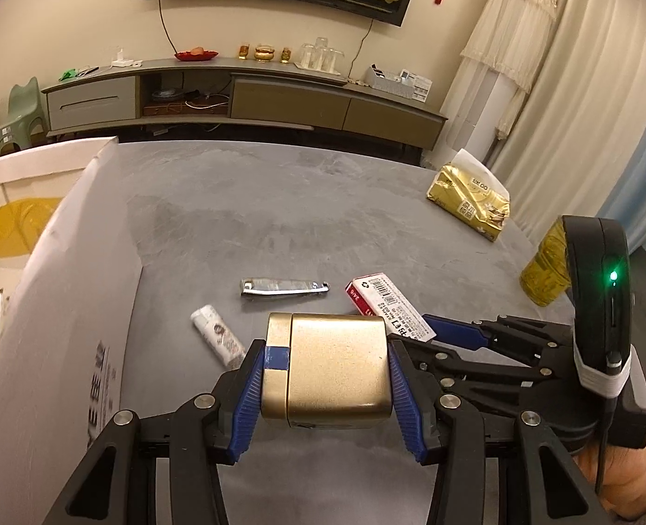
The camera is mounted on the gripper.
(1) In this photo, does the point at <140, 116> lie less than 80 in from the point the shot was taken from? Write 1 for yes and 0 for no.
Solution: 1
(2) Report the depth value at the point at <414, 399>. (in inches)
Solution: Maybe 3.0 in.
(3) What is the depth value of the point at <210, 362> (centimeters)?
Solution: The depth is 17.8 cm.
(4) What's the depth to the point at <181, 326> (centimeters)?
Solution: The depth is 19.0 cm.
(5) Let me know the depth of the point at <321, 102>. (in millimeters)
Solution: Its depth is about 1232 mm.
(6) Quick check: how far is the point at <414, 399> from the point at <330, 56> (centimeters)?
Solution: It comes to 160.5 cm.
